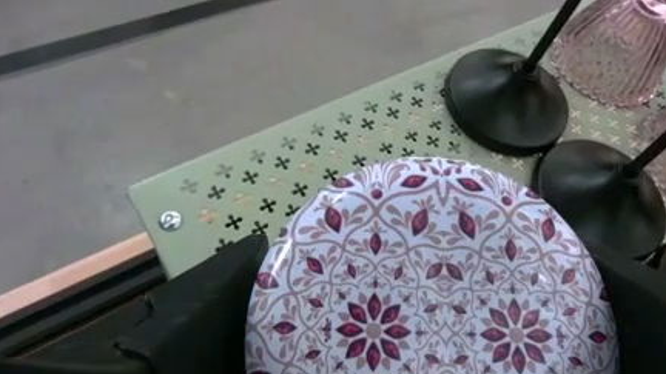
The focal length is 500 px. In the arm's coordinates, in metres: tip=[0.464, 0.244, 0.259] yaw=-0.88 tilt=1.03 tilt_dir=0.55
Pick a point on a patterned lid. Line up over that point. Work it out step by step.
Patterned lid: pixel (432, 303)
Where the gripper would land: (417, 257)
Offset right in the image ≈ -0.005 m (measured parallel to the ground, though from here the point appears right of the landing spot)
Offset up in the image ≈ -0.020 m
Image right, in the arm's axes = (cos(yaw), sin(yaw)) = (cos(-0.88), sin(-0.88)) = (0.637, -0.771)
Image up, in the arm's axes = (-sin(yaw), cos(yaw)) = (0.771, 0.637)
Move = offset right × image right + offset up × image up = -0.005 × (0.637, -0.771) + (-0.020) × (0.771, 0.637) = (-0.019, -0.009) m
Goal = tip + move = (0.464, 0.244) + (-0.019, -0.009) = (0.445, 0.235) m
Length of the move = √((-0.019)² + (-0.009)²) = 0.021 m
Lined up already (within 0.02 m)? 0.021 ≥ 0.02, so no
